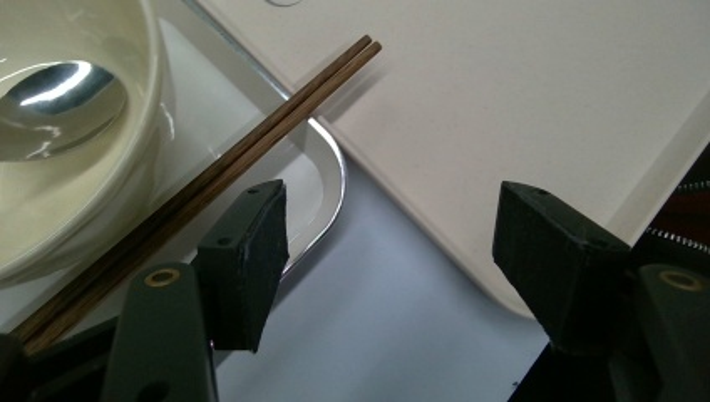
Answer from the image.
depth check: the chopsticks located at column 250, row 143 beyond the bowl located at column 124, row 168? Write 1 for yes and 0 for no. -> 1
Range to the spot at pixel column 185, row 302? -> Depth: 6.2 centimetres.
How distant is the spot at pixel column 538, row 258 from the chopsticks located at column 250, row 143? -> About 11.4 centimetres.
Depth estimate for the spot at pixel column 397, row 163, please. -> That's 17.0 centimetres.
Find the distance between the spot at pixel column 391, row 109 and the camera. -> Somewhere near 17.7 centimetres.
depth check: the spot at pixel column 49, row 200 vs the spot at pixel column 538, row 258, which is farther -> The spot at pixel column 49, row 200 is more distant.
